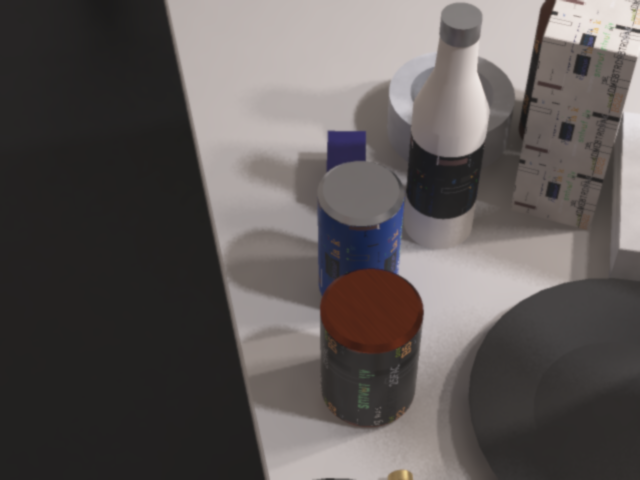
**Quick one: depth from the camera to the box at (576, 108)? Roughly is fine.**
88 centimeters

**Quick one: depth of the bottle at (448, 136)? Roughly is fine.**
86 centimeters

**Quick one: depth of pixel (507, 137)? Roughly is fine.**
103 centimeters

